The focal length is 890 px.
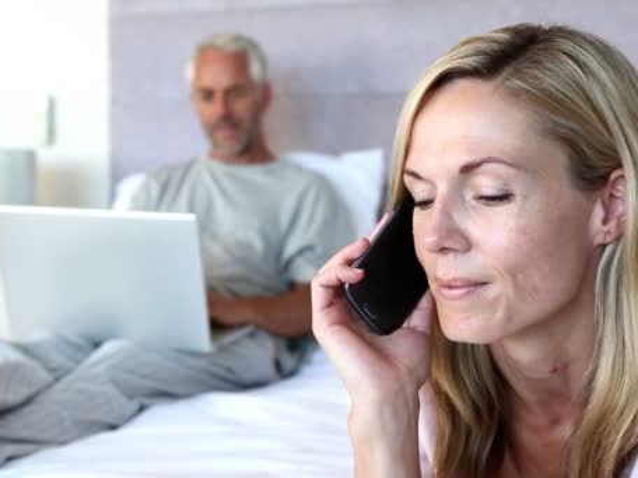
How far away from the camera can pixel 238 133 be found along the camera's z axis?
2177 millimetres

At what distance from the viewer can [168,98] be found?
8.26 feet

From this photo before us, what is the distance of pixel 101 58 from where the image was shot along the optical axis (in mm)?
2590

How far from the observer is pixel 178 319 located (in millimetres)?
1577

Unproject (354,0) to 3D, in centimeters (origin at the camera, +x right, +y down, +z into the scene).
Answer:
(9, -61, 228)

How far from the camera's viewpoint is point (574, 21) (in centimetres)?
207

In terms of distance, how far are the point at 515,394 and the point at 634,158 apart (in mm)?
346

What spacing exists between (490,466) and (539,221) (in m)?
0.36

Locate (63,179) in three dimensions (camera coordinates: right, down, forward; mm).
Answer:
(-759, -177, 2647)

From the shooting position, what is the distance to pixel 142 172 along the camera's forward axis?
253 centimetres

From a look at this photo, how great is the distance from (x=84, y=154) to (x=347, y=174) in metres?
0.89

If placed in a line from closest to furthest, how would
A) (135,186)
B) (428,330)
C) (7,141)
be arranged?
(428,330) → (135,186) → (7,141)

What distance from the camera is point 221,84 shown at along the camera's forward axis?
2193mm

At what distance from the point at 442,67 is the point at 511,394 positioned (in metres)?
0.41

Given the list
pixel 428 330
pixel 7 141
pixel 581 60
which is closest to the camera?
pixel 581 60

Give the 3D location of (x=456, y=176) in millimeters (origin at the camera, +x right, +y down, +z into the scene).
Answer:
(133, -60, 857)

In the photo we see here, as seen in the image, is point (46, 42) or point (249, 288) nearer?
point (249, 288)

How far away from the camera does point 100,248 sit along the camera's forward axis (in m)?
1.49

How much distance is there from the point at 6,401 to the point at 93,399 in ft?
0.44

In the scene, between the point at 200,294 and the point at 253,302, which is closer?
the point at 200,294

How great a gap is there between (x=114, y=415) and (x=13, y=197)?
1020 mm

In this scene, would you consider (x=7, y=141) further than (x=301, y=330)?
Yes

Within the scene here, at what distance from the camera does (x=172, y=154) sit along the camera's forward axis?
2507 millimetres
